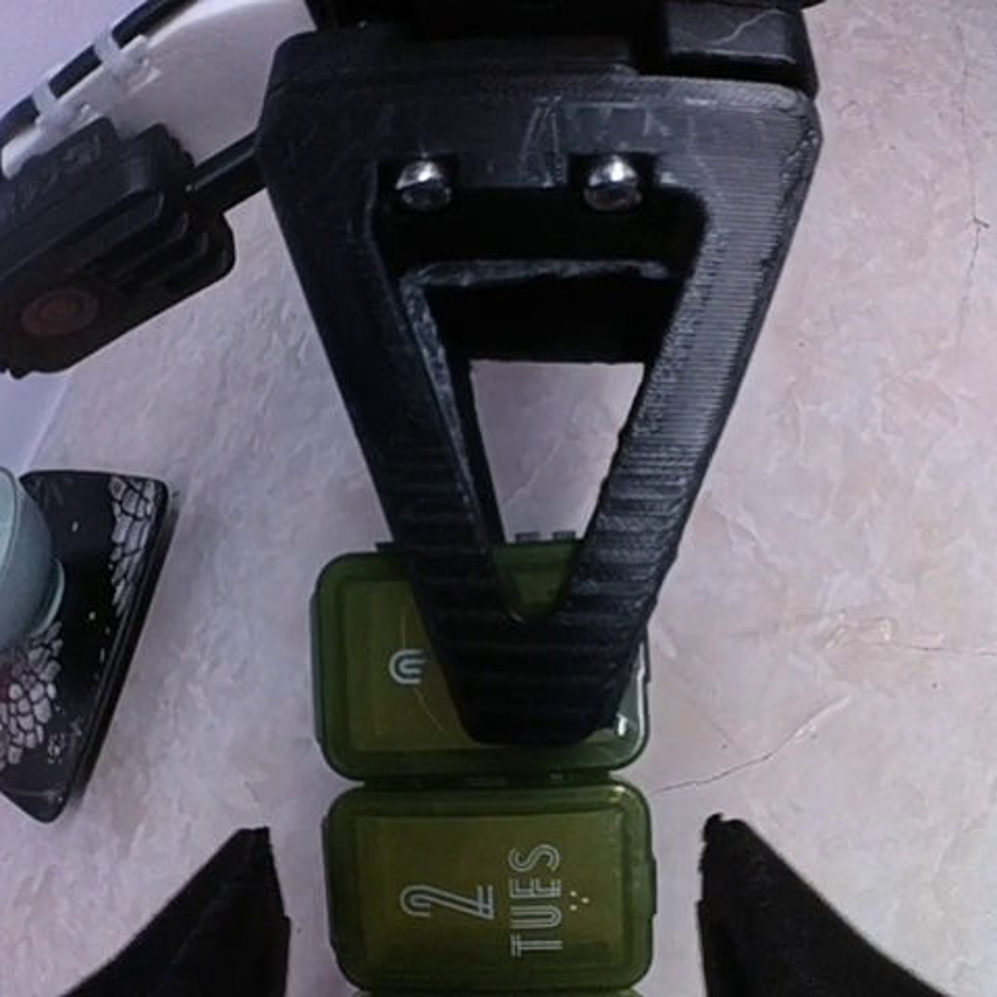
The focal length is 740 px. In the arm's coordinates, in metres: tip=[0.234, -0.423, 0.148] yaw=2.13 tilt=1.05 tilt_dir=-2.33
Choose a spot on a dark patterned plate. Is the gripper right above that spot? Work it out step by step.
Dark patterned plate: pixel (25, 711)
Going straight down, the gripper lands at: (491, 862)
Offset right in the image ≈ -0.354 m
Offset up in the image ≈ 0.081 m
Image right, in the arm's axes = (cos(yaw), sin(yaw)) = (cos(2.13), sin(2.13)) = (-0.531, 0.848)
Image up, in the arm's axes = (-sin(yaw), cos(yaw)) = (-0.848, -0.531)
Move = offset right × image right + offset up × image up = -0.354 × (-0.531, 0.848) + 0.081 × (-0.848, -0.531) = (0.119, -0.343) m
Target = tip + move = (0.234, -0.423) + (0.119, -0.343) = (0.353, -0.766) m
Length of the move = √(0.119² + (-0.343)²) = 0.363 m
Lined up (within 0.02 m)? 0.363 ≥ 0.02, so no
